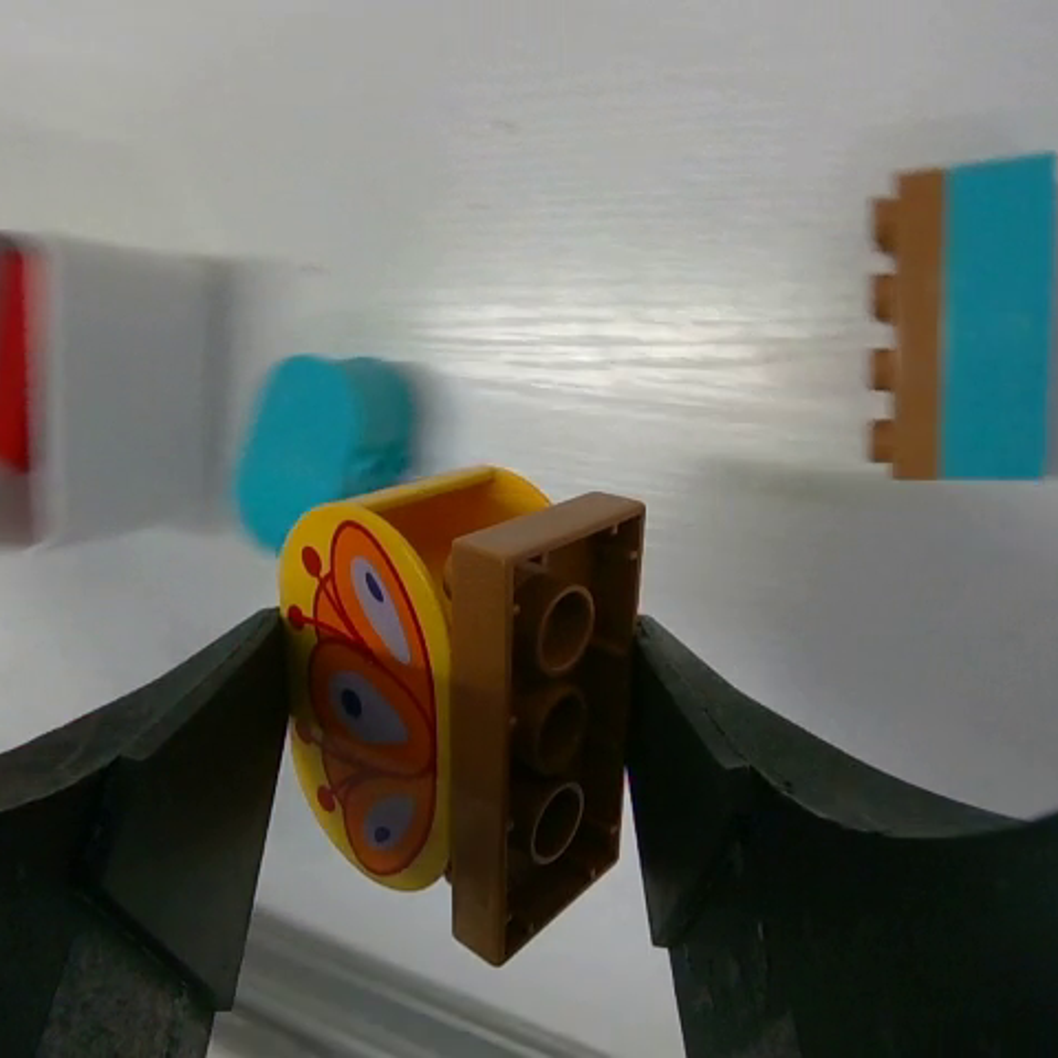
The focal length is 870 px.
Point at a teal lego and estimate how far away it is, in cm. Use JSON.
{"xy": [333, 419], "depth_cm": 24.7}
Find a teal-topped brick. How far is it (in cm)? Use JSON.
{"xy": [1001, 203], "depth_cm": 16.9}
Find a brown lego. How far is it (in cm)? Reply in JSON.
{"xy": [545, 585], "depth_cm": 11.1}
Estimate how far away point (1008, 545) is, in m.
0.203
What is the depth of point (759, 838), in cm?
6.8
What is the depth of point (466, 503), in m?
0.131
